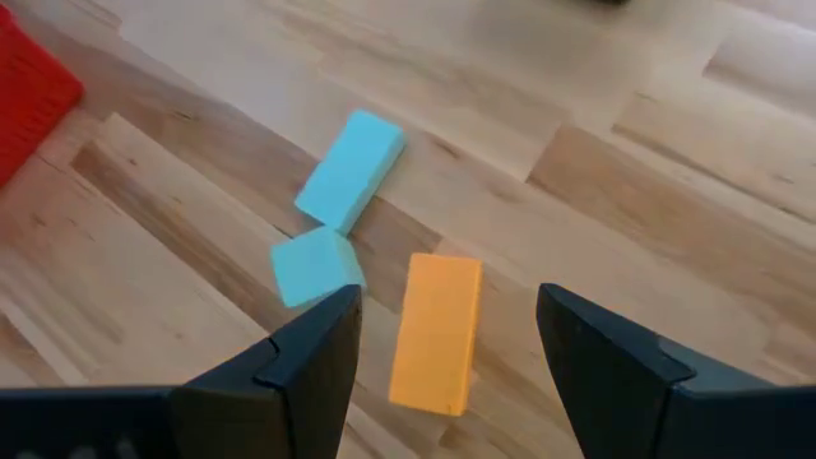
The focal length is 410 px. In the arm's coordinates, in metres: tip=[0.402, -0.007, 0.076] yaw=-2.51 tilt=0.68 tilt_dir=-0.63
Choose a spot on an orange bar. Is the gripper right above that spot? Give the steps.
Orange bar: pixel (436, 333)
Going straight down, the gripper lands at: (477, 317)
Gap right in the image ≈ -0.017 m
Gap up in the image ≈ -0.006 m
Image right, in the arm's axes = (cos(yaw), sin(yaw)) = (cos(-2.51), sin(-2.51)) = (-0.807, -0.590)
Image up, in the arm's axes = (-sin(yaw), cos(yaw)) = (0.590, -0.807)
Move = gap right × image right + gap up × image up = -0.017 × (-0.807, -0.590) + (-0.006) × (0.590, -0.807) = (0.010, 0.015) m
Target = tip + move = (0.402, -0.007) + (0.010, 0.015) = (0.412, 0.008) m
Distance to move = √(0.010² + 0.015²) = 0.018 m
Lined up (within 0.02 m)? 0.018 < 0.02, so yes
